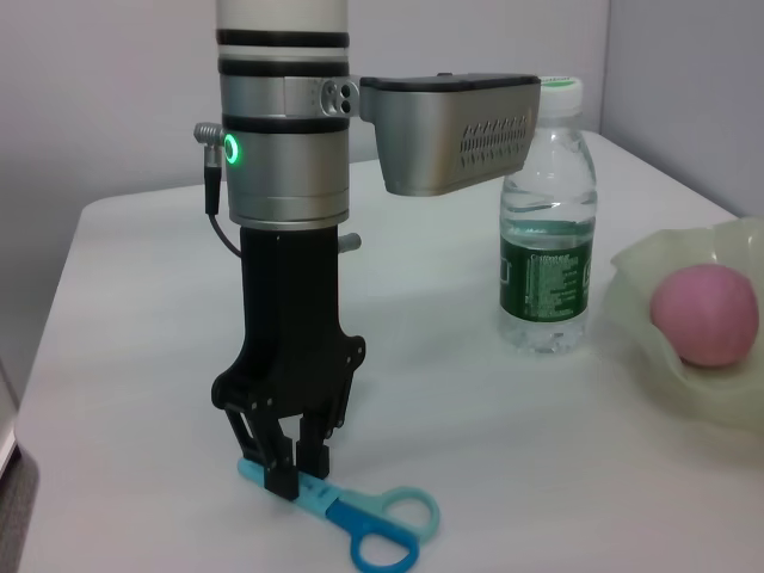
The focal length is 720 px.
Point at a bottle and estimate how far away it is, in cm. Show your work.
Position in the image: (546, 232)
Edges: (548, 79), (548, 352)
Size in the image = 352 - 79 = 273 px
True size ≈ 18.0 cm
Depth = focal length * true size / size in the image = 720 * 18.0 / 273 = 47.5 cm
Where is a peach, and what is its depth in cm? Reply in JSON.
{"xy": [712, 313], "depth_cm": 44.7}
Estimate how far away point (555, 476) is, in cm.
40.2
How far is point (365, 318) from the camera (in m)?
0.56
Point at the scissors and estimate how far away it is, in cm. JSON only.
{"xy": [373, 527], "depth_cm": 37.5}
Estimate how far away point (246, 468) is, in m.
0.42
